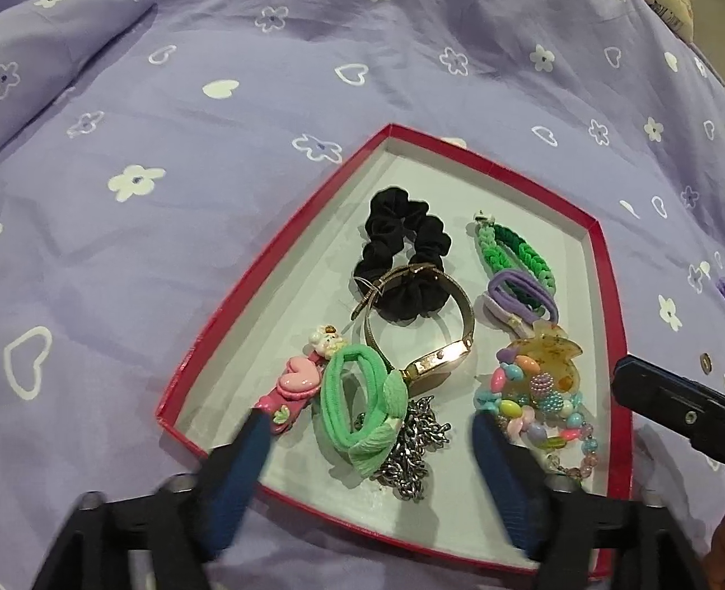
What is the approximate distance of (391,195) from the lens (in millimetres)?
211

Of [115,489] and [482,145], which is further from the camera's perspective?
[482,145]

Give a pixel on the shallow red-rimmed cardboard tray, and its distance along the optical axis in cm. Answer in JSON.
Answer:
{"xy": [608, 304], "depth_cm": 20.5}

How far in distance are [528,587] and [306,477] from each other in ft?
0.378

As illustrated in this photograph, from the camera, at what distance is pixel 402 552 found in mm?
110

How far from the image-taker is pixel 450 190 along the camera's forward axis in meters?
0.274

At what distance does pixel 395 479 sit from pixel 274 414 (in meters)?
0.057

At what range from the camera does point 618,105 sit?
1.236 feet

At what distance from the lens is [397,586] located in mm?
101

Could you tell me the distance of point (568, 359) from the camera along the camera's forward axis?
6.31 inches

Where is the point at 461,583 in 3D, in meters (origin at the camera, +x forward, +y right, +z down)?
(0.102, 0.041, 0.118)

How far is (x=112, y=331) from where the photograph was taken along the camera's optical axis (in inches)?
5.48

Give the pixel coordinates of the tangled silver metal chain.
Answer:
(415, 450)

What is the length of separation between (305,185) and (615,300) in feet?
0.765

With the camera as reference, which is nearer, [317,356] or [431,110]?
[317,356]

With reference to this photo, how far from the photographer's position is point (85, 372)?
120 mm

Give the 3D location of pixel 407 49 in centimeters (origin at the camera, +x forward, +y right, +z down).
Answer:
(34.2, 5.1, -30.0)

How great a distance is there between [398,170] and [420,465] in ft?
0.747

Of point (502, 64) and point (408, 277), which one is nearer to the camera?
point (408, 277)
